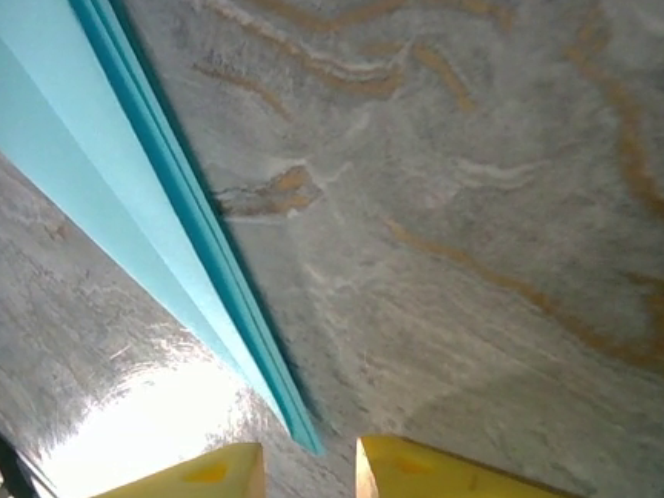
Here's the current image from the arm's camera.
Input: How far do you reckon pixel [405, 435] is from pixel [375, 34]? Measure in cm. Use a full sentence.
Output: The direct distance between pixel [405, 435] and pixel [375, 34] works out to 5.7 cm.
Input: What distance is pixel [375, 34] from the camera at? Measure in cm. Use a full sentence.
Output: In this image, the depth of pixel [375, 34] is roughly 6.3 cm.
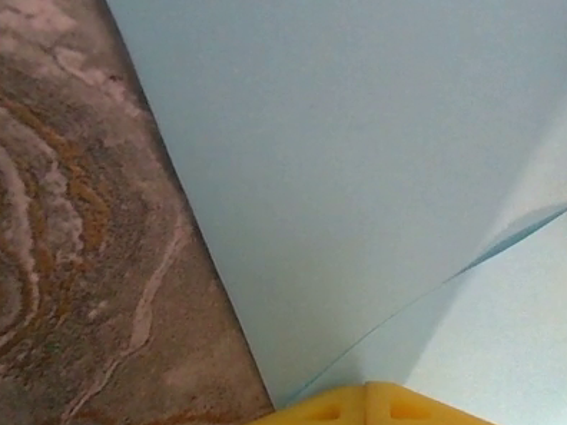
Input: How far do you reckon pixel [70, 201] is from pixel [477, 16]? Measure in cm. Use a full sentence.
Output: The direct distance between pixel [70, 201] and pixel [477, 16] works out to 7.1 cm.
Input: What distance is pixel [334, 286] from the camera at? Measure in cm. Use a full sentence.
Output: In this image, the depth of pixel [334, 286] is roughly 8.8 cm.
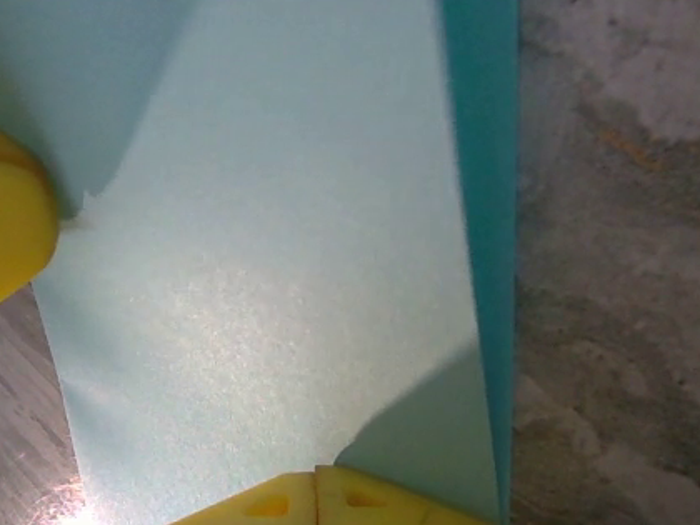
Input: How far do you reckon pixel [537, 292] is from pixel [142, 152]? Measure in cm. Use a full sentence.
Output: The direct distance between pixel [537, 292] and pixel [142, 152] works out to 5.7 cm.
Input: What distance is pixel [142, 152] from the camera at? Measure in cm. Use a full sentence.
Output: In this image, the depth of pixel [142, 152] is roughly 9.0 cm.
